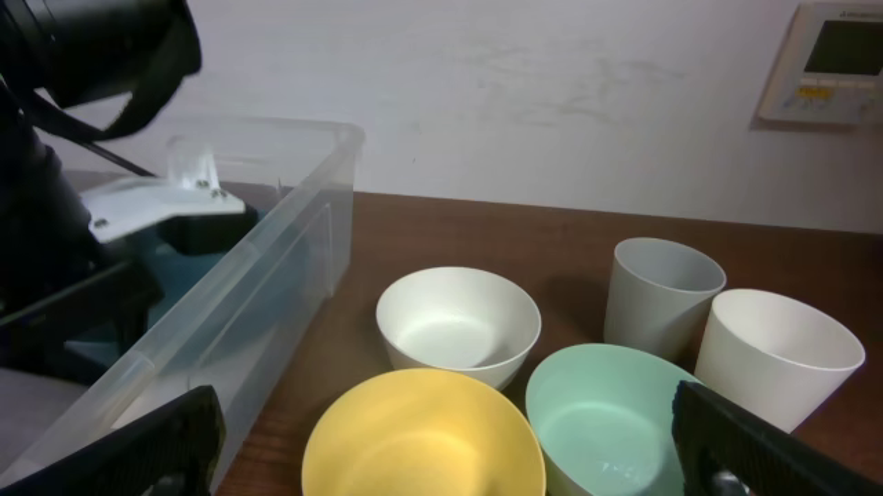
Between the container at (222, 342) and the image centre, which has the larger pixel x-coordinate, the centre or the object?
the centre
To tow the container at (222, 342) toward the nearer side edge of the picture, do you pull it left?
yes
